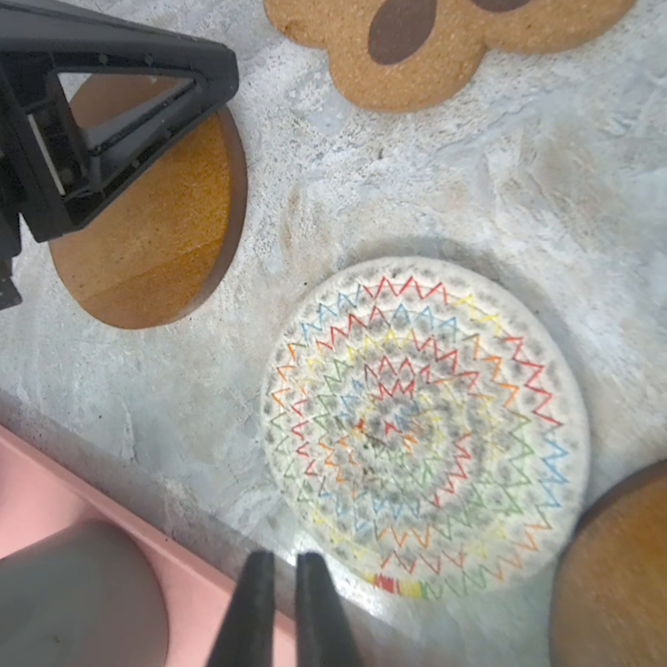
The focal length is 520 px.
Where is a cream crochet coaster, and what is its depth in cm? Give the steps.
Position in the image: (426, 431)
Edges: (263, 451), (584, 404)
Apparent span = √((584 − 263)² + (451 − 404)²) = 324 px
Actual span ≈ 10.6 cm
Distance from the camera = focal length × actual span ÷ apparent span = 520 × 10.6 ÷ 324 = 17.0 cm
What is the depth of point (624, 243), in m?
0.145
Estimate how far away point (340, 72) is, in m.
0.179
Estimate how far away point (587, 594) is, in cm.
14.2
